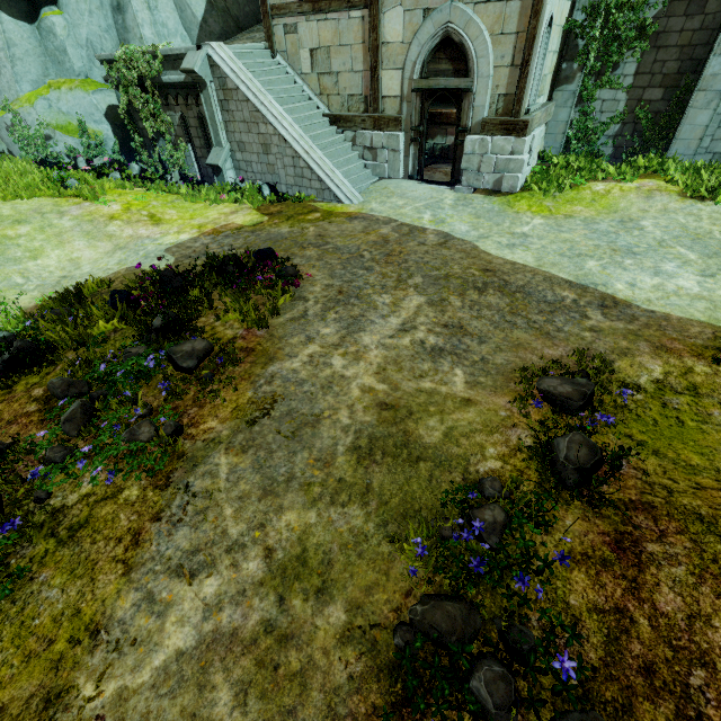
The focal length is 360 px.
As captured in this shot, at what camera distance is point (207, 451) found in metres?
4.14

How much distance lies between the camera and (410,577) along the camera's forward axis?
3.06 metres

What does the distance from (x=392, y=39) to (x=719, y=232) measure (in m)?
9.60

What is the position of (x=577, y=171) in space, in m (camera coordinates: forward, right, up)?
(10.73, 6.46, 5.62)

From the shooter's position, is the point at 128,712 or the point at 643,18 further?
the point at 643,18

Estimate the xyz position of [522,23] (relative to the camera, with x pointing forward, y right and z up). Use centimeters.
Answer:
(852, 382, 798)

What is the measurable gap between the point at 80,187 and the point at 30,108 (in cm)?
787

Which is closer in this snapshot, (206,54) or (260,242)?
(260,242)

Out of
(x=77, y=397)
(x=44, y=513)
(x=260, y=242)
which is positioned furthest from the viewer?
(x=260, y=242)

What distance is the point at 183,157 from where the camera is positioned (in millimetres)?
13445

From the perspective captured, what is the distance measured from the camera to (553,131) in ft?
40.4

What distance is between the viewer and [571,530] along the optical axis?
321 cm

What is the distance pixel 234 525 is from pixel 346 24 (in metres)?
13.3

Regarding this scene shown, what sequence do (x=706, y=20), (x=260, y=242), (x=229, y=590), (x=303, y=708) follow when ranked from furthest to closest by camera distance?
(x=706, y=20) → (x=260, y=242) → (x=229, y=590) → (x=303, y=708)

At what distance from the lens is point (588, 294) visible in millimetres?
6496

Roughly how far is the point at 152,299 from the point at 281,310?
2488 millimetres

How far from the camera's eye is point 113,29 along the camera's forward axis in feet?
46.8

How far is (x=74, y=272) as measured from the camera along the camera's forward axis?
838 centimetres

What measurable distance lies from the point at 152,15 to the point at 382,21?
10097mm

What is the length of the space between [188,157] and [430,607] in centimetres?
1594

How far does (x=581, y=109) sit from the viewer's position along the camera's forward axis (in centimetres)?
1202

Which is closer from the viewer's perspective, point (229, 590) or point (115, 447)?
point (229, 590)

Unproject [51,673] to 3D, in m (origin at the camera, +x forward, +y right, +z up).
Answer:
(2.67, -2.29, -2.32)
